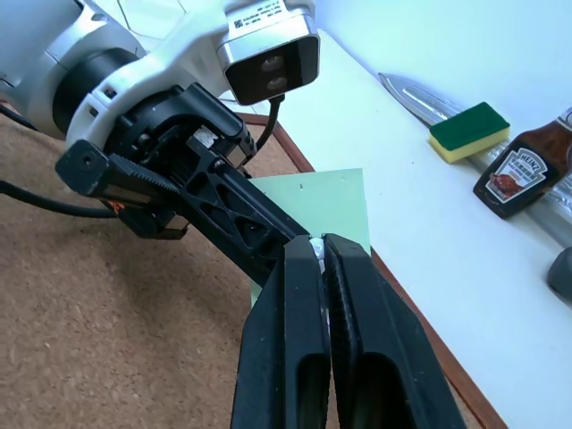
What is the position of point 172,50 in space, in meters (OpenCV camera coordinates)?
(-0.042, -0.064, 0.137)

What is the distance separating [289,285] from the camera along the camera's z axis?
0.233 ft

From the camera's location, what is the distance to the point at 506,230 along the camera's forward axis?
0.46 m

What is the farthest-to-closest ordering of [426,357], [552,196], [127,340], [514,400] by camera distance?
[552,196] > [514,400] > [127,340] > [426,357]

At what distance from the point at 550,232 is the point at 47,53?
61.4cm

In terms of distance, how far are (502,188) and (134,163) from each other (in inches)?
19.74

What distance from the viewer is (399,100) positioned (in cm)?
70.7

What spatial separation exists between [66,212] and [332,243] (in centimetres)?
18.0

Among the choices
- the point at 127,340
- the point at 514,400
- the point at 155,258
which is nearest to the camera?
the point at 127,340

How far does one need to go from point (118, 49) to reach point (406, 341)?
16.4 cm

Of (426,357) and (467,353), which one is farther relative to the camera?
(467,353)

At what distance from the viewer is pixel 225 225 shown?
0.436 ft

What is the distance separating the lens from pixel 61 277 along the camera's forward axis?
180 mm

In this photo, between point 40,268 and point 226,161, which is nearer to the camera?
point 226,161

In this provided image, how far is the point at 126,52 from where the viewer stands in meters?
0.16

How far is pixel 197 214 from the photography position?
0.14m

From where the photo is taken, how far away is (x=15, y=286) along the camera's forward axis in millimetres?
168

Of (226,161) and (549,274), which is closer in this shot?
(226,161)

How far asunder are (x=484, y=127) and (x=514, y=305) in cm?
31.4

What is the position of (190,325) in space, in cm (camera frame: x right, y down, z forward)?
(-4.8, 5.9, 18.8)

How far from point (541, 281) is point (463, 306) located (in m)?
0.17

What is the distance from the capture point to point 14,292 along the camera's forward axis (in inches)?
6.54

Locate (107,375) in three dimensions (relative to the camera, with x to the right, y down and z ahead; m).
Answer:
(-0.077, 0.072, 0.156)
